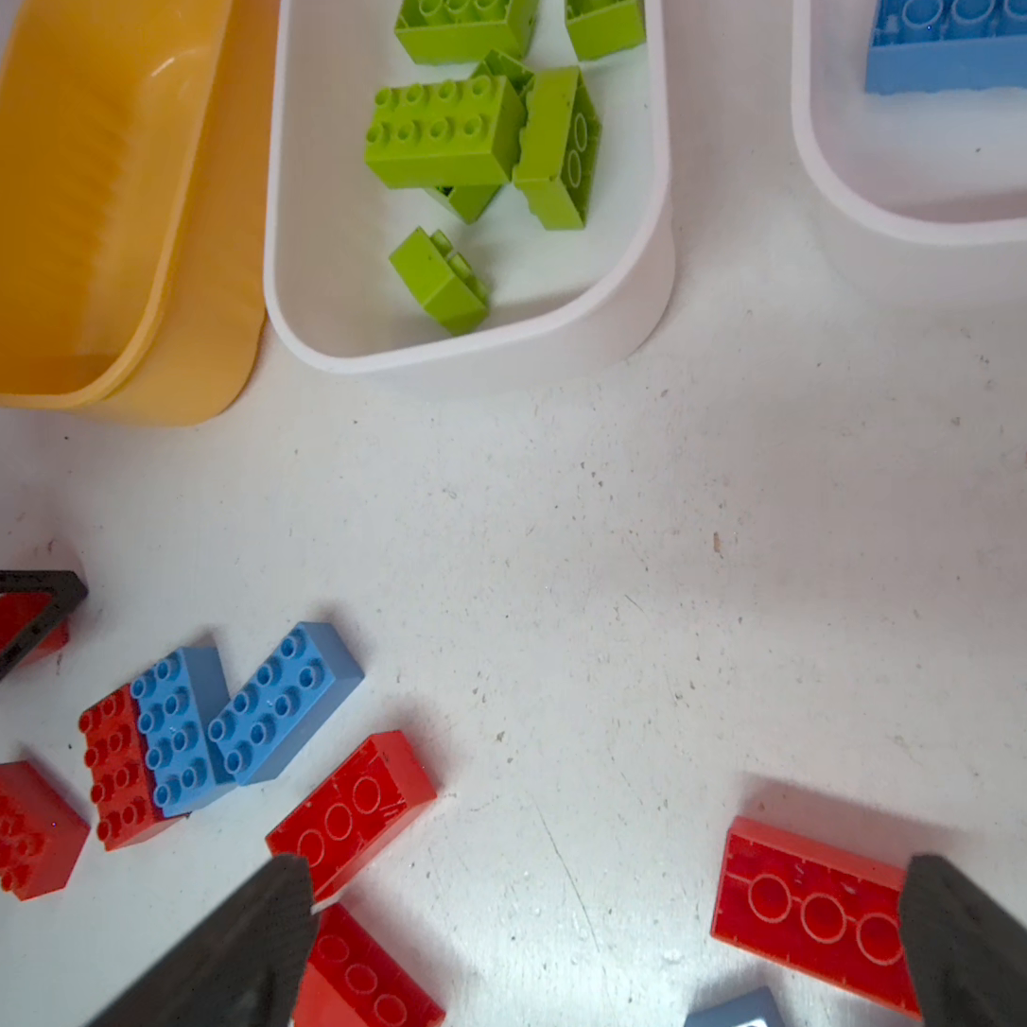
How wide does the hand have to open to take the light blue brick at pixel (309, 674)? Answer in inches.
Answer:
1.4 inches
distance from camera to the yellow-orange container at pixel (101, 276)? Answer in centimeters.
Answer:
38.1 centimeters
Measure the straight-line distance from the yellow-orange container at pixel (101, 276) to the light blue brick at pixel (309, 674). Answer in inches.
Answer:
11.3 inches
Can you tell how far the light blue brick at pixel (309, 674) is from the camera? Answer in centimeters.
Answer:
27.0 centimeters
